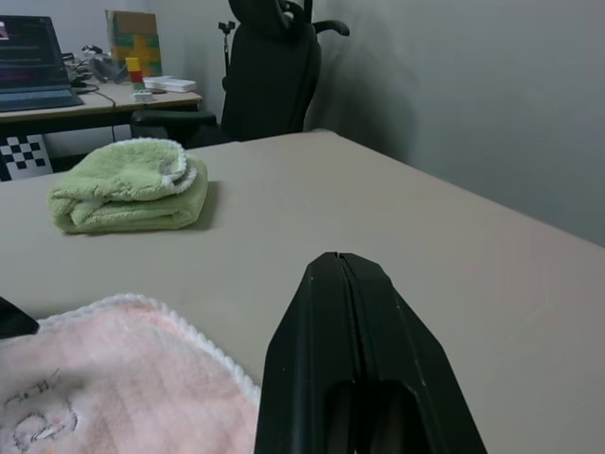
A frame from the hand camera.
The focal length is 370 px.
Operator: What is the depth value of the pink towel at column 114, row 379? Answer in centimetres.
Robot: 23.0 cm.
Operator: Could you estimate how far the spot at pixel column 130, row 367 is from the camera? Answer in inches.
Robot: 9.4 in.
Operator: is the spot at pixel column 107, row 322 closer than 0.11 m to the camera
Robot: No.
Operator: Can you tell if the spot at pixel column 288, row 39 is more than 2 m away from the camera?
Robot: No.
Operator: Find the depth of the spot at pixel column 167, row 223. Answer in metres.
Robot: 0.415 m.
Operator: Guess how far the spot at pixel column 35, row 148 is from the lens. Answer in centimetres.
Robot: 131.9 cm.
